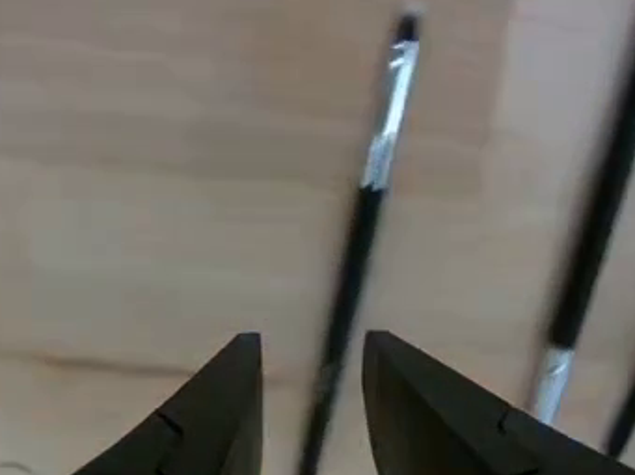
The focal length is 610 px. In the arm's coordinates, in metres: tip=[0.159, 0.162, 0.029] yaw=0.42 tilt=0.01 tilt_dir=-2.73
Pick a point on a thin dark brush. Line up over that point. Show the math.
Thin dark brush: pixel (354, 267)
Going straight down, the gripper lands at: (311, 277)
Offset right in the image ~ 0.011 m
Offset up in the image ~ 0.003 m
Image right, in the arm's axes = (cos(yaw), sin(yaw)) = (cos(0.42), sin(0.42)) = (0.913, 0.408)
Image up, in the arm's axes = (-sin(yaw), cos(yaw)) = (-0.408, 0.913)
Move = offset right * image right + offset up * image up = 0.011 * (0.913, 0.408) + 0.003 * (-0.408, 0.913) = (0.009, 0.007) m
Goal = tip + move = (0.159, 0.162) + (0.009, 0.007) = (0.168, 0.169) m
Distance to move = sqrt(0.009**2 + 0.007**2) = 0.011 m
Already lined up (within 0.02 m)? 0.011 < 0.02, so yes
